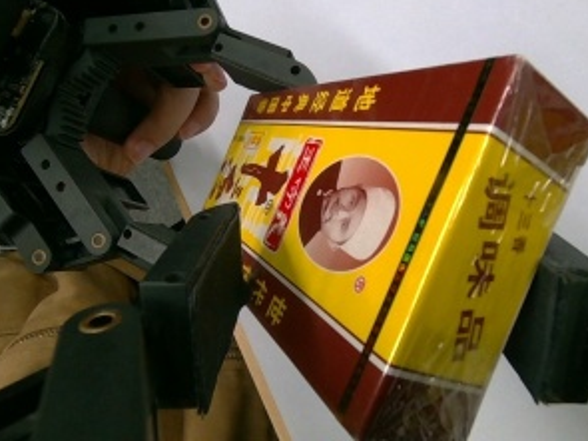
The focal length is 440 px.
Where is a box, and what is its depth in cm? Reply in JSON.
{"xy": [399, 174], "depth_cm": 6.2}
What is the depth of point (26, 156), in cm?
13.9
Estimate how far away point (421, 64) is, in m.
0.29
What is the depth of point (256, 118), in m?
0.13
